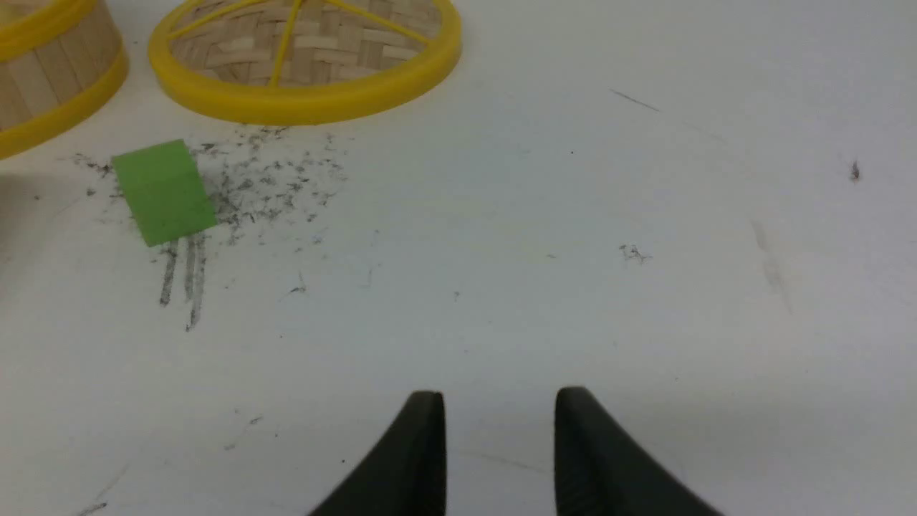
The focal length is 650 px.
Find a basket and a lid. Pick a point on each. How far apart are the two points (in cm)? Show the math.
Basket: at (42, 79), depth ~ 38.2 cm
Lid: at (307, 64), depth ~ 41.7 cm
Offset in the image plane ~ 14.8 cm
Depth offset = 41.7 - 38.2 = 3.5 cm
Distance = sqrt(offset in the image plane**2 + depth offset**2) = sqrt(14.8**2 + 3.5**2) = 15.2 cm
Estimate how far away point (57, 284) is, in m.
0.305
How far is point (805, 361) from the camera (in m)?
0.269
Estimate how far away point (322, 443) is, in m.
0.243
